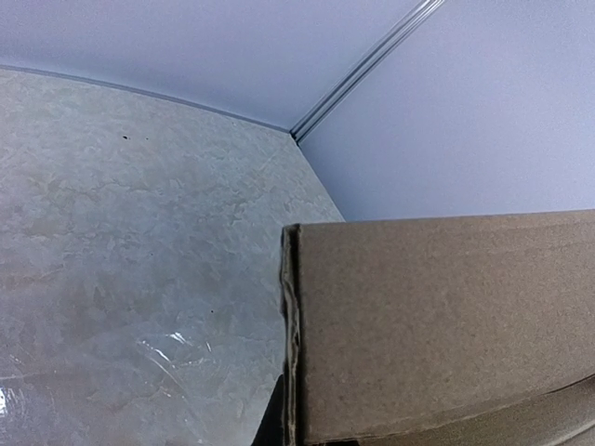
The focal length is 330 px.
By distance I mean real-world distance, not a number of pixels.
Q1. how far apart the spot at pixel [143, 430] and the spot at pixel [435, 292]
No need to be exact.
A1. Around 0.27 m.

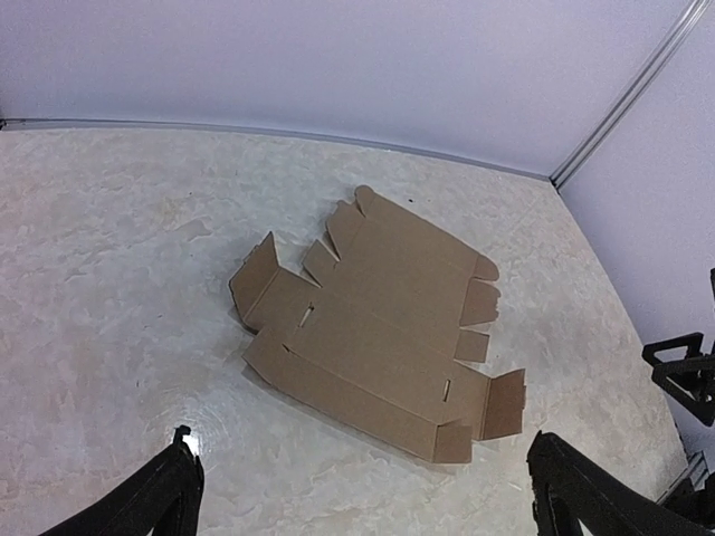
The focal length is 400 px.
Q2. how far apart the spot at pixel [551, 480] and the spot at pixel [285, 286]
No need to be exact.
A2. Around 0.37 m.

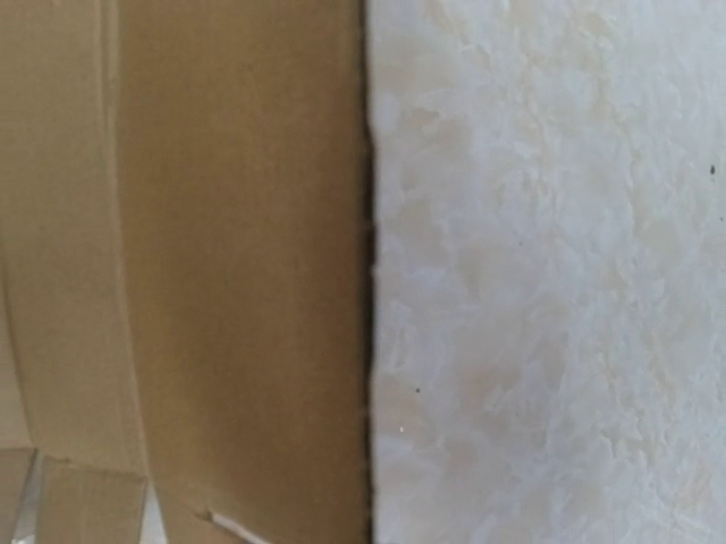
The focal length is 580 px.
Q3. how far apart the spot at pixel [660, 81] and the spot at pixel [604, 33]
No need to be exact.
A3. Around 0.06 m.

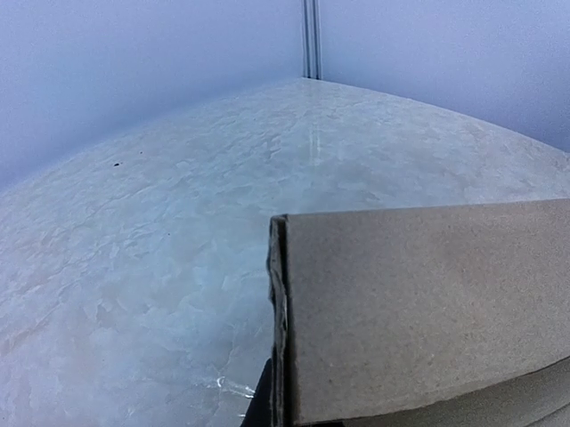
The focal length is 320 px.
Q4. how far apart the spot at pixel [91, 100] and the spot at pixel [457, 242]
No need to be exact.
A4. Around 0.54 m.

